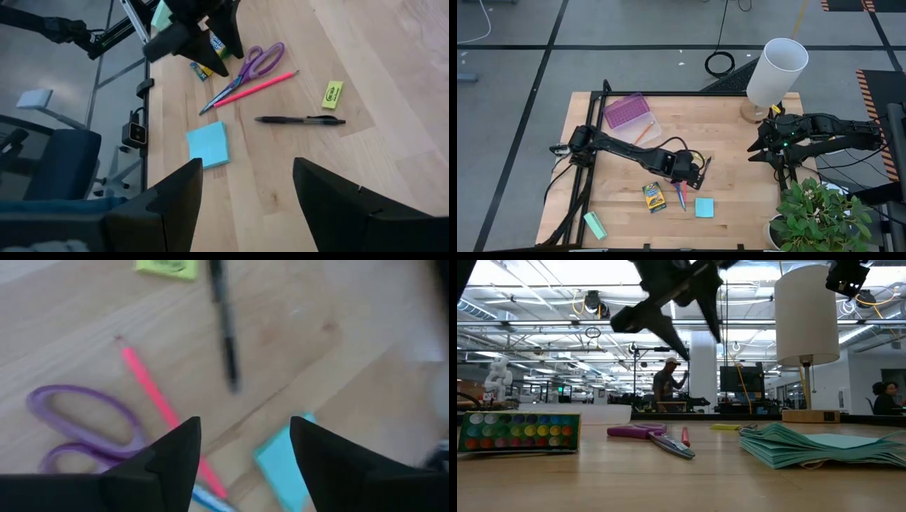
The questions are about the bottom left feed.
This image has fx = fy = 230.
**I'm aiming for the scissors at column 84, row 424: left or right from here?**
Left

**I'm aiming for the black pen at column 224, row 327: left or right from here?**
Left

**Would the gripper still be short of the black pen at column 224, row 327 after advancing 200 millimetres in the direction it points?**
No

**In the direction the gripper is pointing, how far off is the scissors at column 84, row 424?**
Approx. 5.8 centimetres

